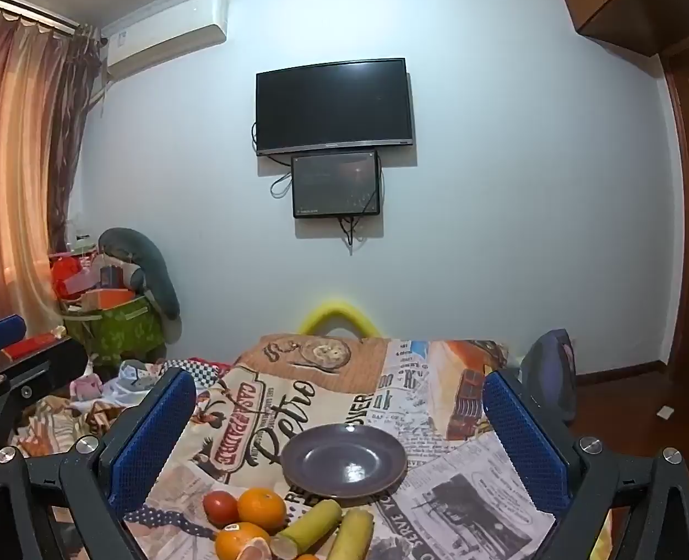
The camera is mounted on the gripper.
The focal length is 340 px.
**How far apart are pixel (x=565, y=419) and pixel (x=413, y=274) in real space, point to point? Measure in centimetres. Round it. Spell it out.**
One hundred three centimetres

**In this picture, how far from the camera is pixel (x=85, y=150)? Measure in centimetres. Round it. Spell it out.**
One hundred sixty-six centimetres

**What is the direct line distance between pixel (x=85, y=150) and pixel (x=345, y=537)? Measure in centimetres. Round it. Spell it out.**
Two hundred forty-seven centimetres

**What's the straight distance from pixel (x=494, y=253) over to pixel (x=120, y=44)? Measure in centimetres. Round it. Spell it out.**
Two hundred forty-eight centimetres

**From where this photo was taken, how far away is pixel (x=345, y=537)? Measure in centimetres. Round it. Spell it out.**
Thirty-one centimetres

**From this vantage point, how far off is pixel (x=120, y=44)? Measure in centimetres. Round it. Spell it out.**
One hundred thirty-eight centimetres

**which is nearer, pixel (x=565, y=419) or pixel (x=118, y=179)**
Pixel (x=565, y=419)

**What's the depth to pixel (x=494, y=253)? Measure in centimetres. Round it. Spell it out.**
One hundred fifty centimetres

